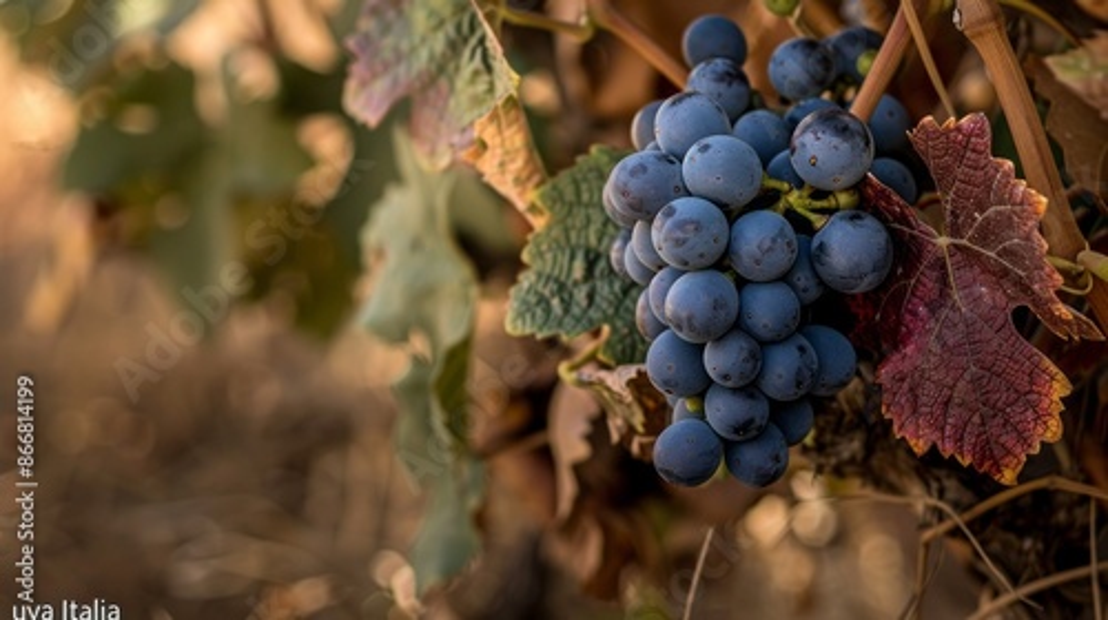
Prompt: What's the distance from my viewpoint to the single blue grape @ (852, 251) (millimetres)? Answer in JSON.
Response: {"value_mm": 338}

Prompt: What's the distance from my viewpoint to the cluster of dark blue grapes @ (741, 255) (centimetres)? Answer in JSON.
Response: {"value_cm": 33.8}

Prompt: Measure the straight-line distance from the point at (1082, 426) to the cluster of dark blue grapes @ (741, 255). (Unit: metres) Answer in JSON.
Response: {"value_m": 0.119}

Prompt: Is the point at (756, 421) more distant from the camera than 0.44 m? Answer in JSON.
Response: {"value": false}

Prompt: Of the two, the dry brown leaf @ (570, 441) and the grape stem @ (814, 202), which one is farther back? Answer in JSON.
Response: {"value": "dry brown leaf"}

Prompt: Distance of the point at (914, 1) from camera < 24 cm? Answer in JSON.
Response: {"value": false}

